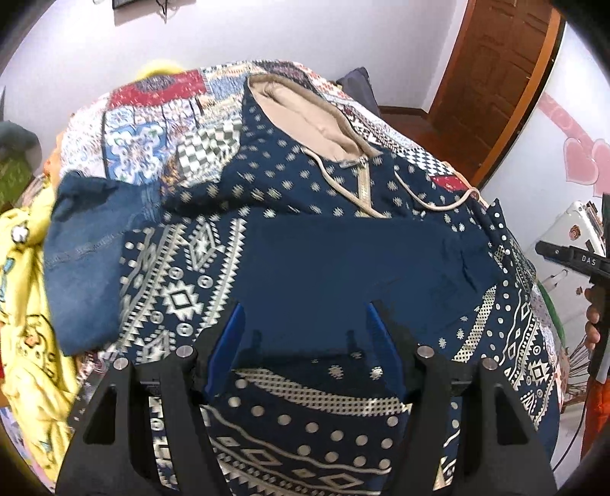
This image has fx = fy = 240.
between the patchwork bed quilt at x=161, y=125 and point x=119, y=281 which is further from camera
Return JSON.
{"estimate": "patchwork bed quilt at x=161, y=125"}
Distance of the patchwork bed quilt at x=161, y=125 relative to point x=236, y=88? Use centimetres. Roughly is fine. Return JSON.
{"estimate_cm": 17}
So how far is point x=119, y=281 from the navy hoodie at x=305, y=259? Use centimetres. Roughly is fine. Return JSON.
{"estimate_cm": 19}
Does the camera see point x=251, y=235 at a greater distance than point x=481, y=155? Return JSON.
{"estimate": false}
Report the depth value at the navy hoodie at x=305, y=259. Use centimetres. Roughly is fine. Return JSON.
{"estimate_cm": 21}
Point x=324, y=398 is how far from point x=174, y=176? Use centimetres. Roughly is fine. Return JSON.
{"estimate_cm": 34}
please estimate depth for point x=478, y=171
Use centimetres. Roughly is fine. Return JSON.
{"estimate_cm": 95}
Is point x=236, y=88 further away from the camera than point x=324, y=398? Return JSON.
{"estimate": true}
